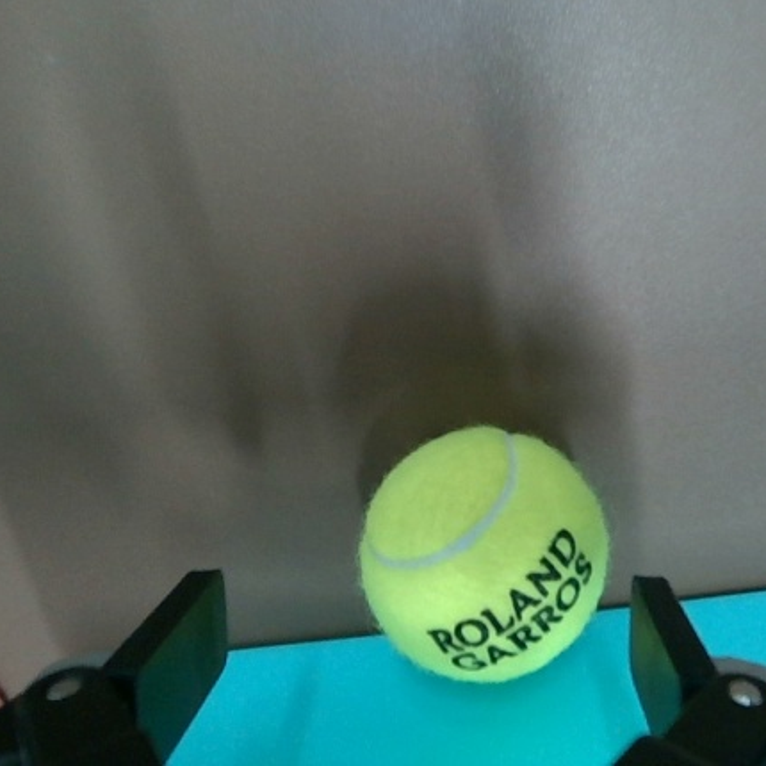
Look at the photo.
Input: With respect to the gripper, is the tennis ball located on the left or on the right?
Output: right
